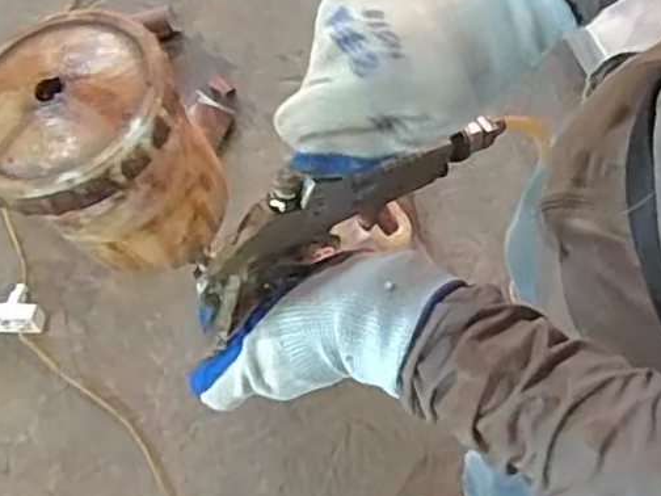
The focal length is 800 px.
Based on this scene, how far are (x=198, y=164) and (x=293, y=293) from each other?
0.254ft

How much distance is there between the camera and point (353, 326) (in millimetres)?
366

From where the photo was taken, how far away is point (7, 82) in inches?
12.98

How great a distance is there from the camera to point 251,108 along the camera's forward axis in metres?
1.530

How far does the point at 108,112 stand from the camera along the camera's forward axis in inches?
12.29

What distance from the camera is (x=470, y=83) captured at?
35.4 cm

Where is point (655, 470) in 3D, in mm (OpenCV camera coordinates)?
(130, 88, 317)

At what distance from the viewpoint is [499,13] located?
353 millimetres

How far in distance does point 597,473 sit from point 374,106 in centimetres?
17.8

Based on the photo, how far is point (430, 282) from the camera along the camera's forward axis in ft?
1.240

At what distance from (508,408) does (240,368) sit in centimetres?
13.0

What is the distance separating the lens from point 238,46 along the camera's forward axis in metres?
1.566

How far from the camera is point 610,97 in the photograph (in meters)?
0.428

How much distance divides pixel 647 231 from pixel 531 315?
7.2 centimetres

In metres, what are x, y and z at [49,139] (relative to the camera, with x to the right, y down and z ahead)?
(-0.105, -0.042, 0.311)

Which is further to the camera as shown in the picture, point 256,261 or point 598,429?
point 256,261

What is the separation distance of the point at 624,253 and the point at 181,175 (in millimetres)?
215

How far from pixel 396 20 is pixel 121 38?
0.117 m

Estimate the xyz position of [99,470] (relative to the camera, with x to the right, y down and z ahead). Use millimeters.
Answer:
(-360, 346, 1355)
